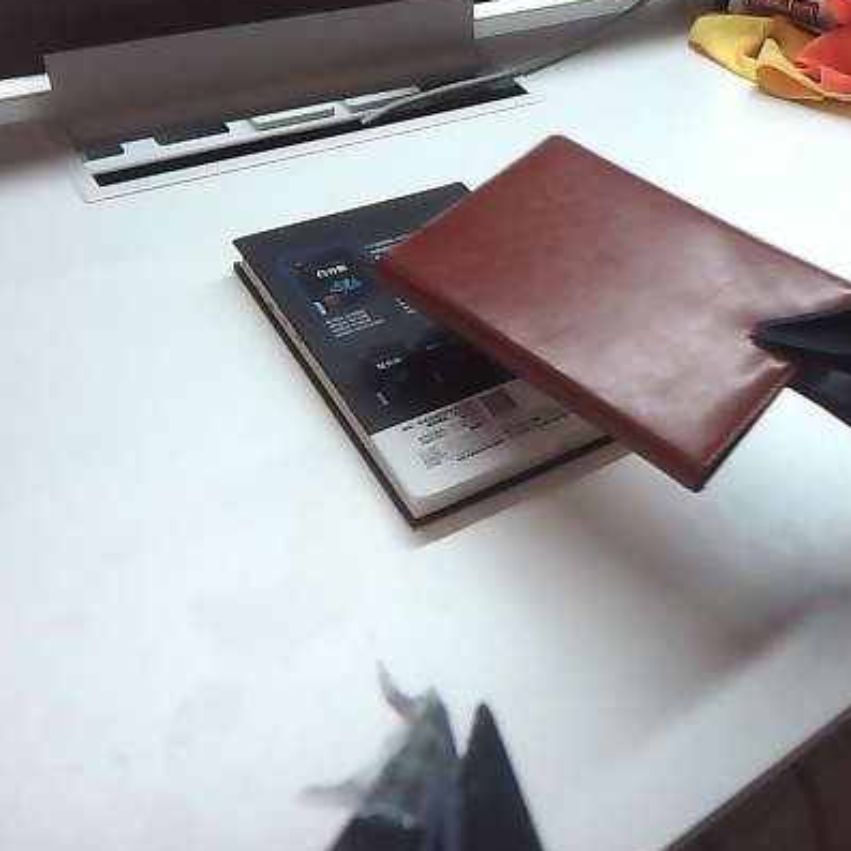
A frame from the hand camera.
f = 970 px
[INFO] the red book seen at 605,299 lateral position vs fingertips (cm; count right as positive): 3.6
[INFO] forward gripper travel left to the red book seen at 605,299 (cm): 40.4
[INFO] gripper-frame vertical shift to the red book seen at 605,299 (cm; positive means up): -14.9
